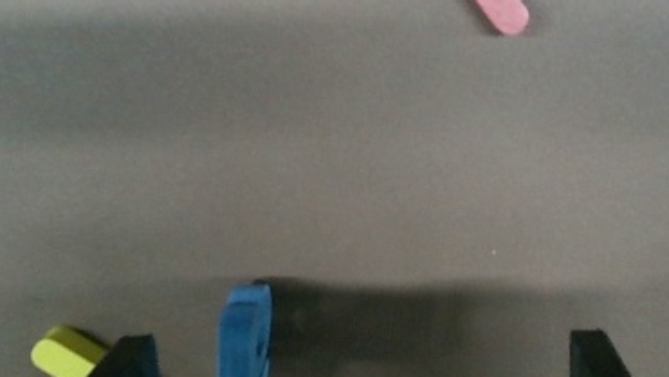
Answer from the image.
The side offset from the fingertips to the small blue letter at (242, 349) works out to 3 centimeters left.
